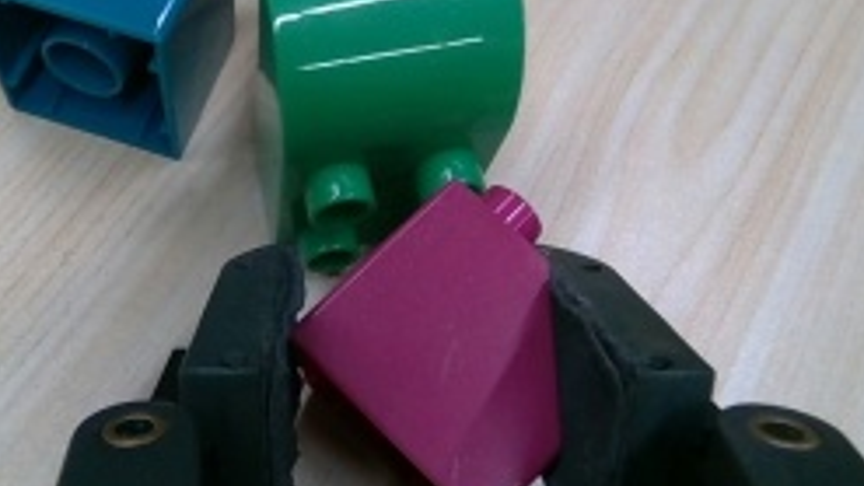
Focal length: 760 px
Tell me the width of the magenta brick at (425, 337) in the real world.
A) 2.8 centimeters B) 5.9 centimeters C) 12.5 centimeters
A
Depth reading at the magenta brick at (425, 337)?
A) 5.8 centimeters B) 8.4 centimeters
B
